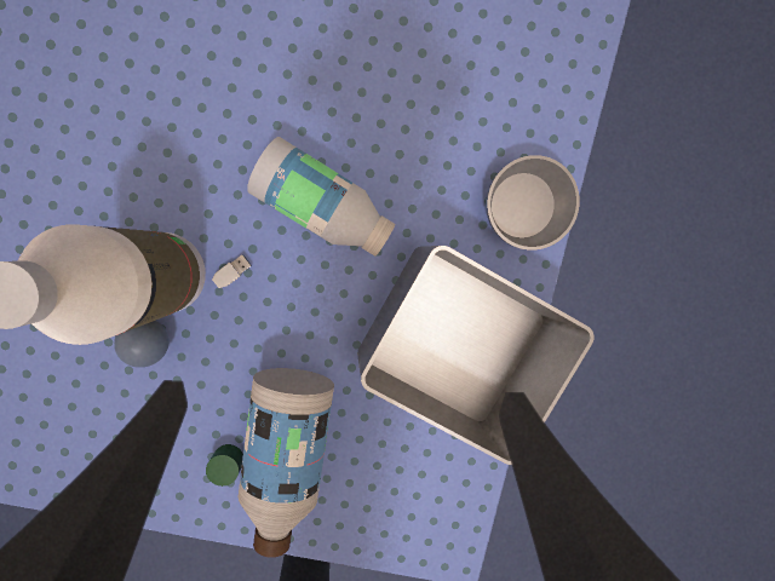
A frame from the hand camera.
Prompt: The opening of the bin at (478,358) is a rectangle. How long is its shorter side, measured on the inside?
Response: 10.9 cm

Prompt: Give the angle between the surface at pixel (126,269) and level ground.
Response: 59°

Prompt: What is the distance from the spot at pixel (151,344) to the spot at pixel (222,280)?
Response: 7.3 cm

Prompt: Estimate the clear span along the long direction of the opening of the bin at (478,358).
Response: 12.7 cm

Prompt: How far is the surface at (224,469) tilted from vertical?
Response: 90°

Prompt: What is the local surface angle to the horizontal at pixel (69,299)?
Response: 59°

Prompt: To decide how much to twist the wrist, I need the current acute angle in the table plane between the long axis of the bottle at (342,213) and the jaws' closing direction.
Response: 29°

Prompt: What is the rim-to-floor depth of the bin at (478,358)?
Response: 7.2 cm

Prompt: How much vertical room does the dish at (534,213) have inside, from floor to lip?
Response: 2.1 cm

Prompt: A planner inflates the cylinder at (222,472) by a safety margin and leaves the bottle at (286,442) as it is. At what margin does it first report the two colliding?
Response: 0.6 cm

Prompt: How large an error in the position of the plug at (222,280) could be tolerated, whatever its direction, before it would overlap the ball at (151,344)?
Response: 5.4 cm

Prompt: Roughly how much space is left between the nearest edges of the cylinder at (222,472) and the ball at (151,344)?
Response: 9.2 cm

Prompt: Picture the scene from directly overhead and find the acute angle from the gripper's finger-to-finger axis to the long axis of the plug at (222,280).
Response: 39°

